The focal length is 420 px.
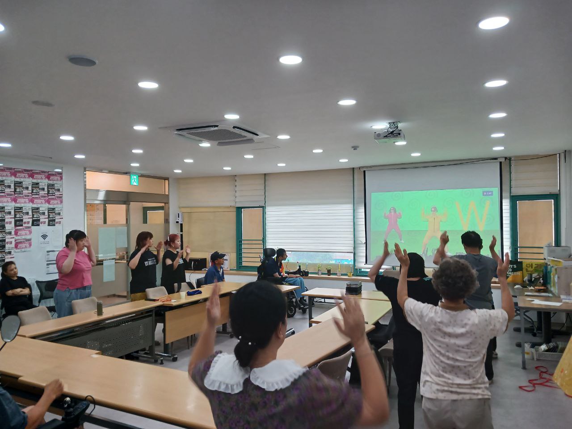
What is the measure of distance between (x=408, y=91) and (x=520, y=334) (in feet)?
16.1

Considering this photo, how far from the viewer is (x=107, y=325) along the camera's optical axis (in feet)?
15.4

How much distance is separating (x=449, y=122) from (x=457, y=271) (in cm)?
333

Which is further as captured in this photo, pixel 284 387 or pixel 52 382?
pixel 52 382

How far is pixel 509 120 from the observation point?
4754 millimetres

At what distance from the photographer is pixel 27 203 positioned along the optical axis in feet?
23.9

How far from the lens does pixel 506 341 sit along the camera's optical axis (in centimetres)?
619

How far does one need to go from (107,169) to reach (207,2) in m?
7.43

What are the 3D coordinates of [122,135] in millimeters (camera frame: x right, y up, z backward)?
(-2104, 1022, -5363)

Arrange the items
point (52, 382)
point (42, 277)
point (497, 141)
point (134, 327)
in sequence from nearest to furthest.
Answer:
point (52, 382), point (134, 327), point (497, 141), point (42, 277)

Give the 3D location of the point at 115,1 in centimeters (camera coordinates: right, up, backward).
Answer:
(-88, 109, -214)

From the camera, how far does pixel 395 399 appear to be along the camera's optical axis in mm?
4207

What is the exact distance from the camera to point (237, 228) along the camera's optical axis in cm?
1023

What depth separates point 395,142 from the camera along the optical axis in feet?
18.6

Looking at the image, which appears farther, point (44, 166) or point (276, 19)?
point (44, 166)

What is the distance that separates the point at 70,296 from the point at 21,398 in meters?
2.41

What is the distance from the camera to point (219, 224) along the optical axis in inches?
412

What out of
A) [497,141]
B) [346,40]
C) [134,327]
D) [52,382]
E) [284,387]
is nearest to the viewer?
[284,387]

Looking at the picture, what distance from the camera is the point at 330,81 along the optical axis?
3.38m

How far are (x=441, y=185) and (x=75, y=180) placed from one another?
23.3 ft

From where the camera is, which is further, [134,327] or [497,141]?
[497,141]

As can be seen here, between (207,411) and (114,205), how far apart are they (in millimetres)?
7725

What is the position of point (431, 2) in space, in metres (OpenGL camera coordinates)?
(0.76, 1.11, -2.17)
